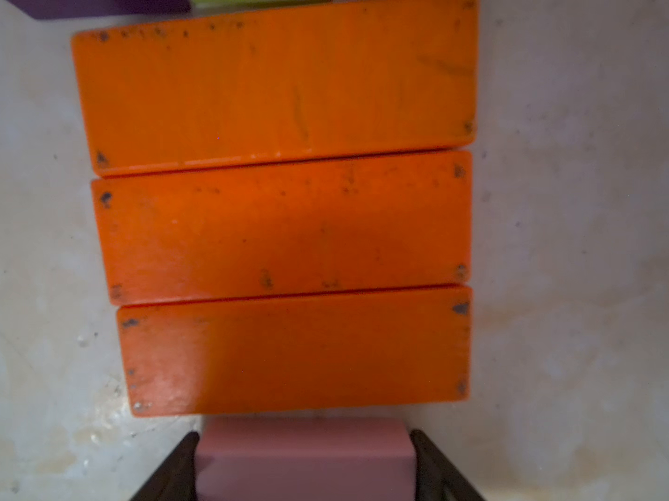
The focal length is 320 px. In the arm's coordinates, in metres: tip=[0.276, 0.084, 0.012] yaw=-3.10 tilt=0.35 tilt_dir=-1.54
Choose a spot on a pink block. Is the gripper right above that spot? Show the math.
Pink block: at (302, 483)
Where the gripper would land: (300, 456)
Gap right in the image ≈ 0.000 m
Gap up in the image ≈ 0.001 m
Image right, in the arm's axes = (cos(yaw), sin(yaw)) = (cos(-3.10), sin(-3.10)) = (-0.999, -0.042)
Image up, in the arm's axes = (-sin(yaw), cos(yaw)) = (0.042, -0.999)
Move = gap right * image right + gap up * image up = 0.000 * (-0.999, -0.042) + 0.001 * (0.042, -0.999) = (0.000, -0.001) m
Target = tip + move = (0.276, 0.084) + (0.000, -0.001) = (0.276, 0.083) m
Length of the move = sqrt(0.000^2 + (-0.001)^2) = 0.001 m
Lined up (within 0.02 m)? 0.001 < 0.02, so yes
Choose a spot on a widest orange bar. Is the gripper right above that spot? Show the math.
Widest orange bar: at (327, 80)
Where the gripper would land: (300, 456)
Gap right in the image ≈ 0.005 m
Gap up in the image ≈ 0.094 m
Image right, in the arm's axes = (cos(yaw), sin(yaw)) = (cos(-3.10), sin(-3.10)) = (-0.999, -0.042)
Image up, in the arm's axes = (-sin(yaw), cos(yaw)) = (0.042, -0.999)
Move = gap right * image right + gap up * image up = 0.005 * (-0.999, -0.042) + 0.094 * (0.042, -0.999) = (-0.001, -0.094) m
Target = tip + move = (0.276, 0.084) + (-0.001, -0.094) = (0.275, -0.010) m
Length of the move = sqrt((-0.001)^2 + (-0.094)^2) = 0.094 m
Lined up (within 0.02 m)? 0.094 >= 0.02, so no
